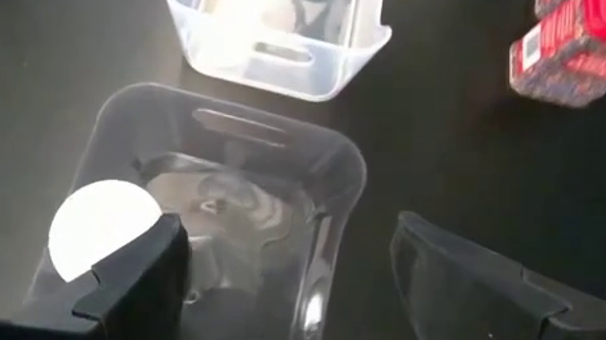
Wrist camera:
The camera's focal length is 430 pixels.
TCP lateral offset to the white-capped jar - left by 69 millimeters
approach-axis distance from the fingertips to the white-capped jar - 58 millimeters
